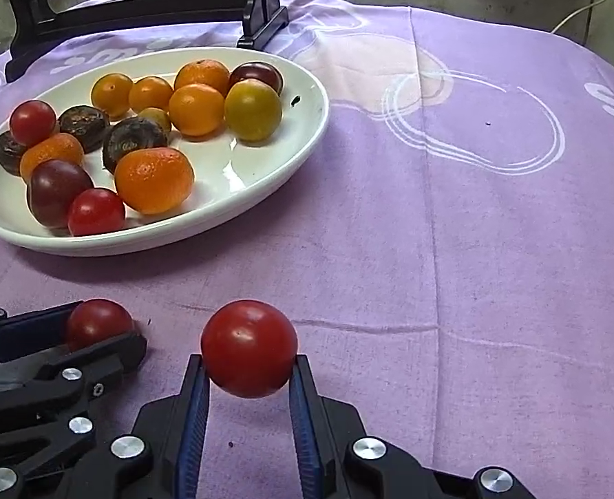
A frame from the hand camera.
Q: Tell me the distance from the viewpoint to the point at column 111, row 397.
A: That's 6.2 in.
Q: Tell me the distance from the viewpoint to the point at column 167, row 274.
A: That's 8.1 in.
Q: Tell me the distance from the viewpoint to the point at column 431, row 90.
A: That's 12.9 in.
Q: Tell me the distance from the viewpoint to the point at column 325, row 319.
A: That's 7.5 in.
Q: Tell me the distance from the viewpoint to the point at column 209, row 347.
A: That's 4.3 in.
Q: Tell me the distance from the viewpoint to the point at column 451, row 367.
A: That's 6.7 in.
